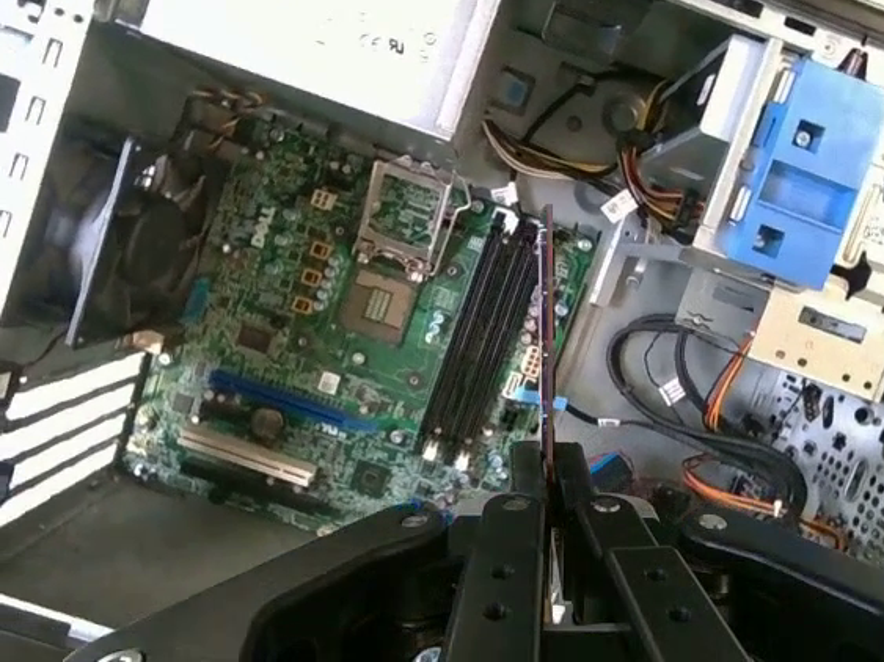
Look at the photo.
Q: With the gripper opened to 20 millimetres, will the blue drive bracket located at column 814, row 145 fit between the fingers? Return a boolean.
A: False
Q: The blue drive bracket located at column 814, row 145 — real length?
A: 81 millimetres.
